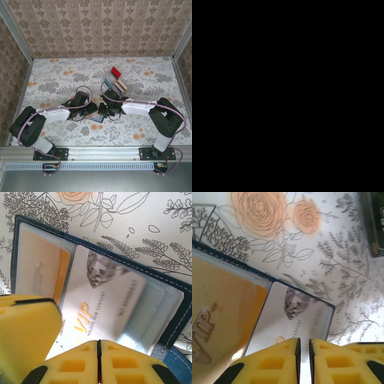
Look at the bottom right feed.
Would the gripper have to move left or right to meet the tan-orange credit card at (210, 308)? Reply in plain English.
To line up with the tan-orange credit card at (210, 308), the gripper must shift left.
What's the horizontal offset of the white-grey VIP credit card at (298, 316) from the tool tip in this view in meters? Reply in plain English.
Centering the tool tip on the white-grey VIP credit card at (298, 316) calls for a sideways translation of 0.006 metres to the left.
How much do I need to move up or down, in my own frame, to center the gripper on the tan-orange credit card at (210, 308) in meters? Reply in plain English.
For the arm to point straight at the tan-orange credit card at (210, 308), its up/down shift in the gripper's own frame is 0.023 metres up.
